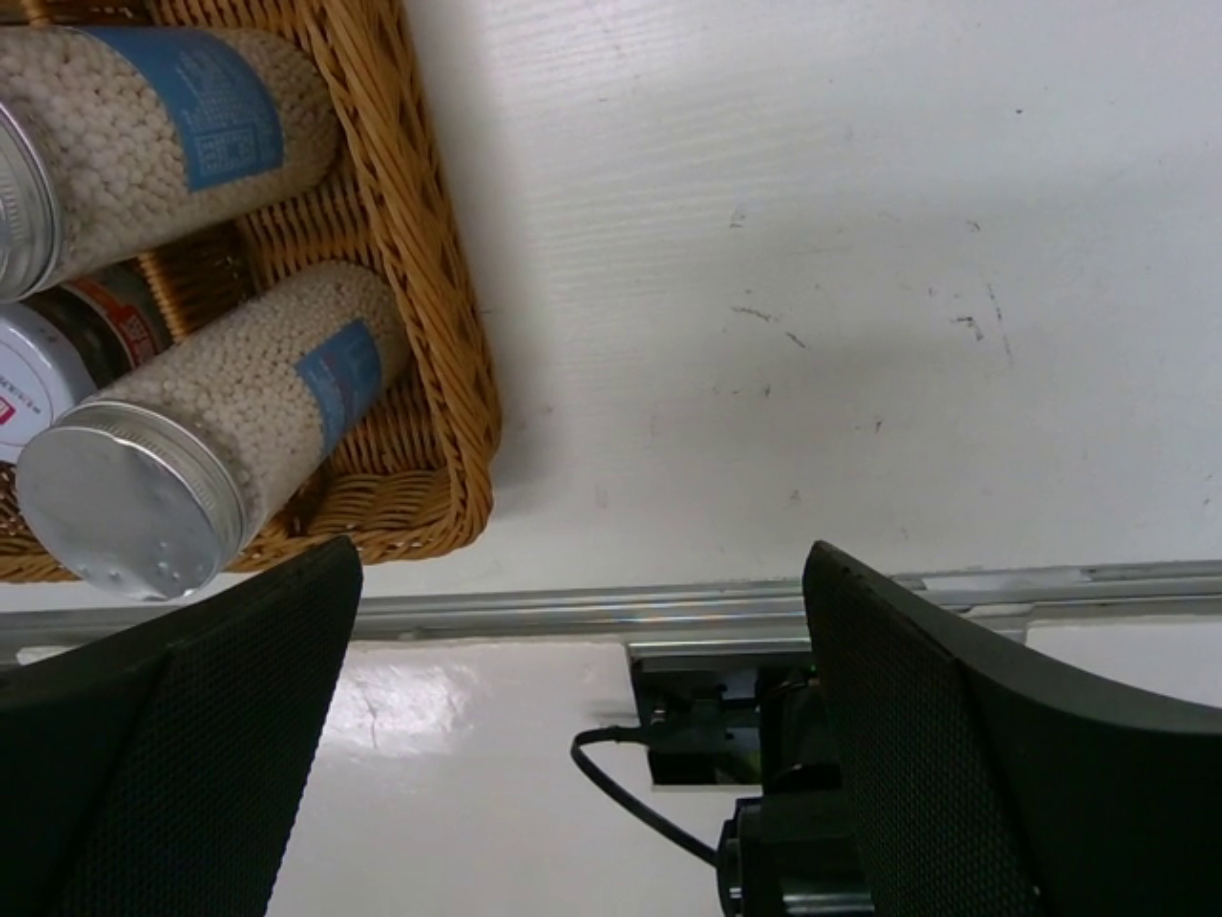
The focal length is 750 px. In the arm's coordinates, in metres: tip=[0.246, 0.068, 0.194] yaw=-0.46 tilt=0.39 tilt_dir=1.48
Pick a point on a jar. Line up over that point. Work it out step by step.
Jar: pixel (155, 478)
Spot straight below the gripper: (663, 285)
Gap right in the picture ≈ -0.115 m
Gap up in the picture ≈ -0.008 m
Picture right, in the arm's axes = (cos(yaw), sin(yaw)) = (cos(-0.46), sin(-0.46)) = (0.896, -0.444)
Picture up, in the arm's axes = (-sin(yaw), cos(yaw)) = (0.444, 0.896)
Move = gap right × picture right + gap up × picture up = -0.115 × (0.896, -0.444) + (-0.008) × (0.444, 0.896) = (-0.107, 0.044) m
Target = tip + move = (0.246, 0.068) + (-0.107, 0.044) = (0.139, 0.112) m
Length of the move = √((-0.107)² + 0.044²) = 0.116 m
Lined up already (within 0.02 m)? 0.116 ≥ 0.02, so no
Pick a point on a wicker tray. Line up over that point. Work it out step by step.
Wicker tray: pixel (405, 486)
Spot straight below the gripper: (663, 285)
Gap right in the picture ≈ -0.114 m
Gap up in the picture ≈ -0.093 m
Picture right, in the arm's axes = (cos(yaw), sin(yaw)) = (cos(-0.46), sin(-0.46)) = (0.896, -0.444)
Picture up, in the arm's axes = (-sin(yaw), cos(yaw)) = (0.444, 0.896)
Move = gap right × picture right + gap up × picture up = -0.114 × (0.896, -0.444) + (-0.093) × (0.444, 0.896) = (-0.143, -0.033) m
Target = tip + move = (0.246, 0.068) + (-0.143, -0.033) = (0.103, 0.035) m
Length of the move = √((-0.143)² + (-0.033)²) = 0.147 m
Lined up already (within 0.02 m)? 0.147 ≥ 0.02, so no
